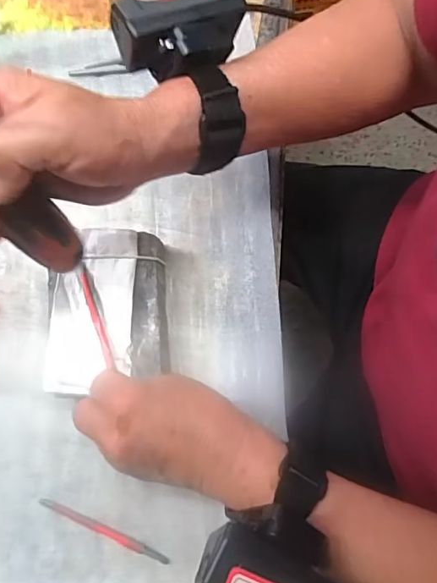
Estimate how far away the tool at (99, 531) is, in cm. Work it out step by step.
Edge pixels: (40, 500), (169, 562)
Physical span across the view ≈ 10.5 cm
Apparent span = √((169 − 40)² + (562 − 500)²) = 143 px
Focal length ≈ 490 px
Distance from the camera = focal length × physical span ÷ apparent span = 490 × 10.5 ÷ 143 = 36.0 cm
